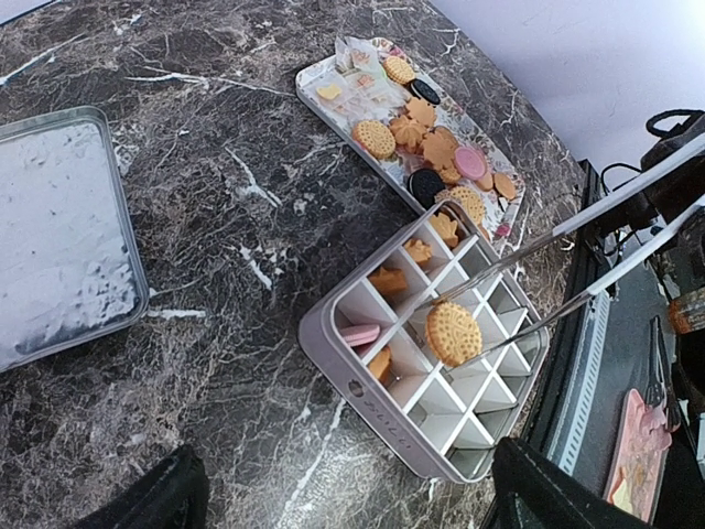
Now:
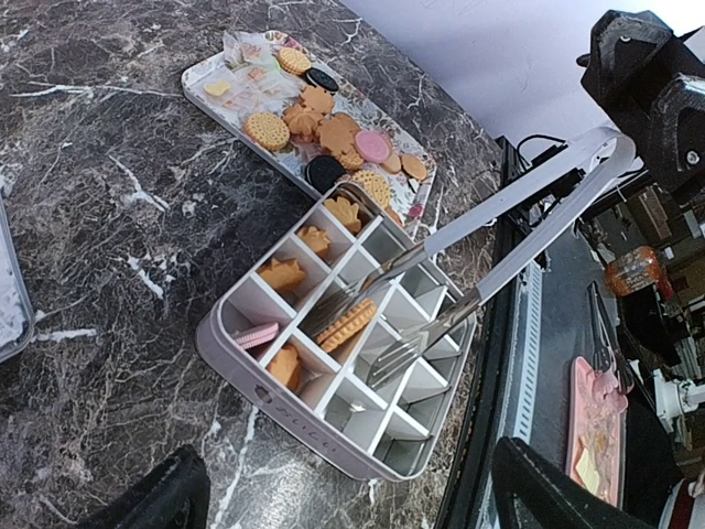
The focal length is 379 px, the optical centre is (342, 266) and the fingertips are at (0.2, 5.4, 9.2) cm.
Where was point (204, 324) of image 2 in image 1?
[310, 318]
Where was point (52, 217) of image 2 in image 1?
[168, 201]
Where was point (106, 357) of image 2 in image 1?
[212, 338]
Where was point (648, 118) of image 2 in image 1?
out of view
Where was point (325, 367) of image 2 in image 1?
[414, 370]
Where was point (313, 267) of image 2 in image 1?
[415, 277]
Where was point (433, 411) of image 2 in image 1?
[499, 424]
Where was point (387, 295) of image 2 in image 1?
[475, 312]
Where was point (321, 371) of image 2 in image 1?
[404, 374]
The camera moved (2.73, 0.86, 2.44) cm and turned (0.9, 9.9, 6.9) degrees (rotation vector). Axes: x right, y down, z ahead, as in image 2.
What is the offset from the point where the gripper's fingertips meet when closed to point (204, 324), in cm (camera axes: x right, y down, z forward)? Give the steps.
In image 1: (310, 318)
Lens distortion: too large to triangulate
Estimated depth: about 22.3 cm
Right of the camera: about -8.6 cm
Down from the camera: about 3.6 cm
From the fingertips = (right, down, depth) - fingertips = (-8.6, 3.6, 22.3) - (0.2, 5.4, 9.2) = (-8.8, -1.8, 13.1) cm
If I closed now, would that point be between the fingertips? no
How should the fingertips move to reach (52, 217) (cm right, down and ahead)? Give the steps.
In image 1: (168, 201)
Lens distortion: too large to triangulate
Estimated depth: about 21.4 cm
Right of the camera: about -20.8 cm
Down from the camera: about -3.5 cm
From the fingertips = (right, down, depth) - fingertips = (-20.8, -3.5, 21.4) - (0.2, 5.4, 9.2) = (-21.0, -8.9, 12.2) cm
If I closed now, would that point be between the fingertips? no
